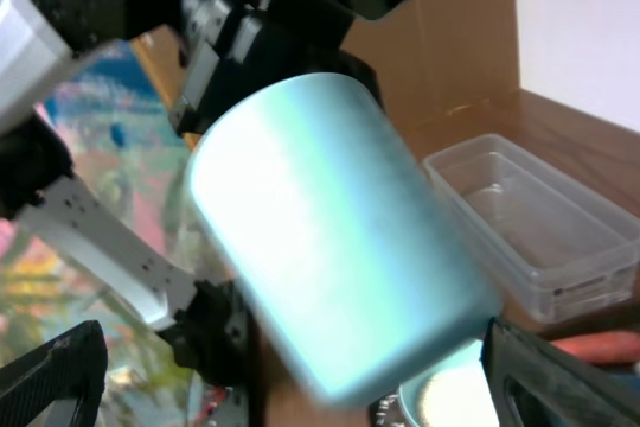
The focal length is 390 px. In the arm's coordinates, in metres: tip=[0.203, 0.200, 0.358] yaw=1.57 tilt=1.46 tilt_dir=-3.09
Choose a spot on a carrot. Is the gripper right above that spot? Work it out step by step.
Carrot: pixel (614, 348)
Going straight down, the gripper lands at: (295, 352)
Gap right in the image ≈ 0.209 m
Gap up in the image ≈ 0.195 m
Image right, in the arm's axes = (cos(yaw), sin(yaw)) = (cos(1.57), sin(1.57)) = (0.001, 1.000)
Image up, in the arm's axes = (-sin(yaw), cos(yaw)) = (-1.000, 0.001)
Move = gap right × image right + gap up × image up = 0.209 × (0.001, 1.000) + 0.195 × (-1.000, 0.001) = (-0.195, 0.209) m
New position = tip + move = (0.203, 0.200) + (-0.195, 0.209) = (0.008, 0.409) m
Length of the move = √((-0.195)² + 0.209²) = 0.286 m
Lined up (within 0.02 m)? 0.286 ≥ 0.02, so no
